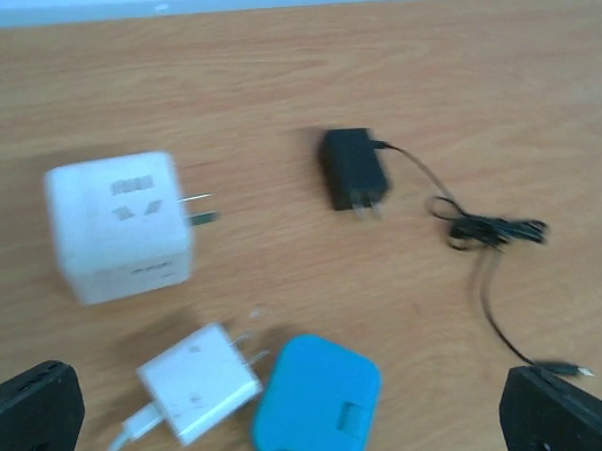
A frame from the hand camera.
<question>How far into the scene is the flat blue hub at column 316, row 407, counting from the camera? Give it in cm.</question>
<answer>Roughly 22.6 centimetres.</answer>
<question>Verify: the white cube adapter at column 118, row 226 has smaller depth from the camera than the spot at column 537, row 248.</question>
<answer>yes</answer>
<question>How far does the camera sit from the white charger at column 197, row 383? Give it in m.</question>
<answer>Around 0.209 metres.</answer>
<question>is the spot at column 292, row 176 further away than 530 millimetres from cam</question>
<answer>no</answer>
